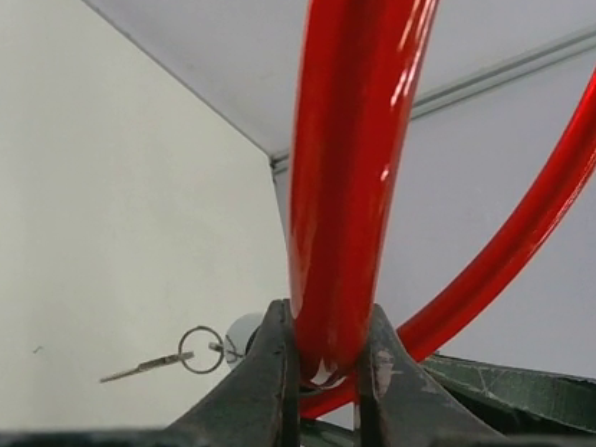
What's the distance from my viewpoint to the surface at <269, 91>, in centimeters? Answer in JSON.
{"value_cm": 93.6}
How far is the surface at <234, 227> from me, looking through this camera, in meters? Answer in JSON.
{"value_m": 0.835}
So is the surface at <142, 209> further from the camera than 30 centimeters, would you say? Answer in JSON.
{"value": true}
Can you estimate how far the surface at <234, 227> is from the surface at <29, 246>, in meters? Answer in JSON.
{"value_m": 0.368}
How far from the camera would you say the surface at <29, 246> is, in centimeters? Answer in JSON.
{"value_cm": 48.8}
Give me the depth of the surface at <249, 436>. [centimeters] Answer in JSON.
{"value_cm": 7.4}
